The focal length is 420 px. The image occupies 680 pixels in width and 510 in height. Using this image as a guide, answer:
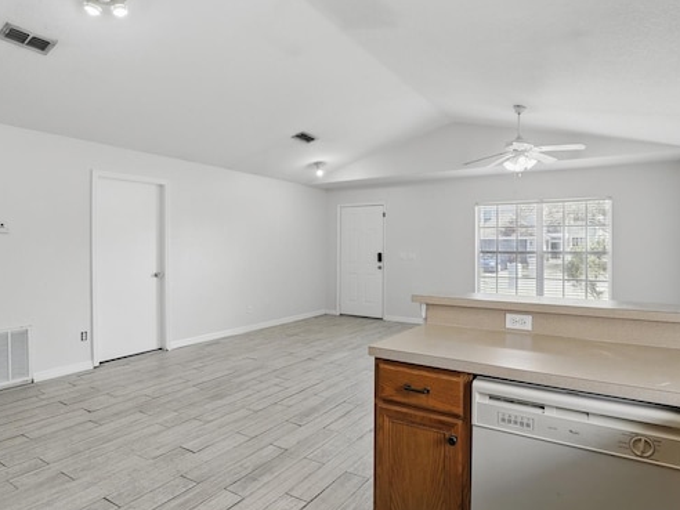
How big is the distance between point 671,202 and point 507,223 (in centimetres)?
199

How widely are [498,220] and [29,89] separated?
226 inches

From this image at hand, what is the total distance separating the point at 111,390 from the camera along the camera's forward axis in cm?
389

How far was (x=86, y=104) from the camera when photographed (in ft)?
12.5

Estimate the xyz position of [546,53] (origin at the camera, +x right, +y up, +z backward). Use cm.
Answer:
(142, 138, -277)

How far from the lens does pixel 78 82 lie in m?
3.49

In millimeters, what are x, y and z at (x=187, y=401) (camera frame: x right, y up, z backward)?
(-1276, -1227, -3598)

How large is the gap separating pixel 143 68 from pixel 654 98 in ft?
13.4

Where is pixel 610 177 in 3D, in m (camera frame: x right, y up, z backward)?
(3.61, 1.04, -5.41)

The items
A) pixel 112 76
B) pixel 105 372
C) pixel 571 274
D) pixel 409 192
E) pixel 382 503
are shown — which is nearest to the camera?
pixel 382 503

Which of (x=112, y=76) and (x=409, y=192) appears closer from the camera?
(x=112, y=76)

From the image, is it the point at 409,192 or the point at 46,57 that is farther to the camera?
the point at 409,192

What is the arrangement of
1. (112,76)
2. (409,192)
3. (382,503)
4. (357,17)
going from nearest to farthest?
(382,503)
(357,17)
(112,76)
(409,192)

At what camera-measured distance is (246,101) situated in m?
4.26

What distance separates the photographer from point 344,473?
2.47 metres

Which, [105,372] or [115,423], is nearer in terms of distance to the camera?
[115,423]

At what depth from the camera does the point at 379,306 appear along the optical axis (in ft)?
24.3

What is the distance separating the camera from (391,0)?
2534 mm

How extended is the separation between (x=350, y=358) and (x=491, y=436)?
11.4ft

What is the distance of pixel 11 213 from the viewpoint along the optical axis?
3.97 m

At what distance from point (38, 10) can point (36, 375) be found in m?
3.23

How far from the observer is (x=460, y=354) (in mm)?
1623

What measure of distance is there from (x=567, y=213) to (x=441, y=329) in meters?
4.68
